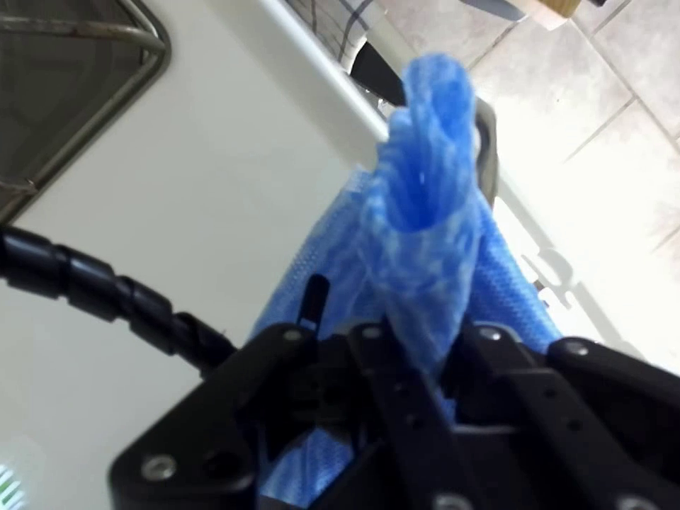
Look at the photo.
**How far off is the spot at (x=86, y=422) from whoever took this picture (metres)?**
0.294 metres

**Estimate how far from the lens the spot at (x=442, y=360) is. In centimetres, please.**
13.0 centimetres

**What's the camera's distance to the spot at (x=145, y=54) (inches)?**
10.4 inches

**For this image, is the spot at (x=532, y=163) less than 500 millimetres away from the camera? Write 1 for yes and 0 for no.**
0

